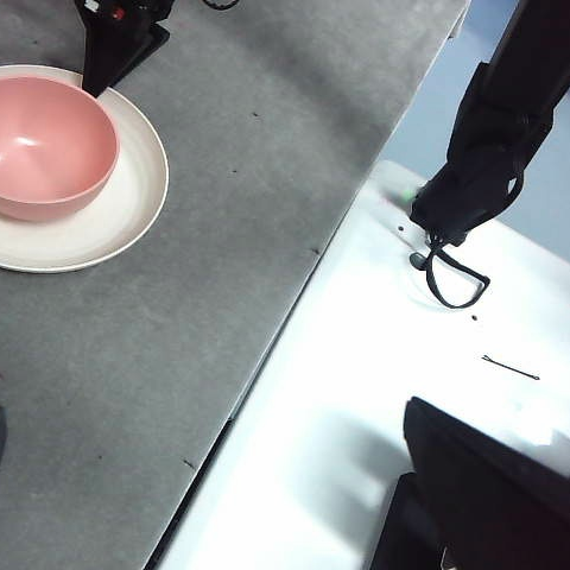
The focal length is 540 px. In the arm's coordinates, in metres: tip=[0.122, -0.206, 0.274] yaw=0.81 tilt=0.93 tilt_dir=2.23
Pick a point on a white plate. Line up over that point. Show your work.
White plate: pixel (81, 240)
Where the gripper would land: (126, 547)
Error right in the image ≈ -0.054 m
Error up in the image ≈ 0.212 m
Image right, in the arm's axes = (cos(yaw), sin(yaw)) = (cos(0.81), sin(0.81)) = (0.689, 0.724)
Image up, in the arm's axes = (-sin(yaw), cos(yaw)) = (-0.724, 0.689)
Move = error right * image right + error up * image up = -0.054 * (0.689, 0.724) + 0.212 * (-0.724, 0.689) = (-0.191, 0.107) m
New position = tip + move = (0.122, -0.206) + (-0.191, 0.107) = (-0.069, -0.099) m
Distance to move = sqrt((-0.191)^2 + 0.107^2) = 0.219 m
Lined up before the move (within 0.02 m)? 0.219 >= 0.02, so no
